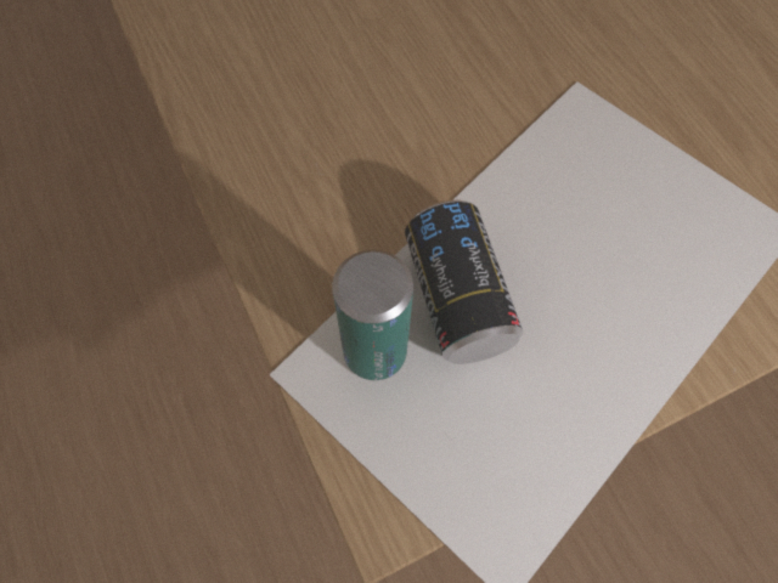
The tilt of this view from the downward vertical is 25 deg.
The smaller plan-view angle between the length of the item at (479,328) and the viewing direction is 16 deg.
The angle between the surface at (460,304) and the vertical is 65 deg.
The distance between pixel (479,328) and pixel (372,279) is 4.1 inches.
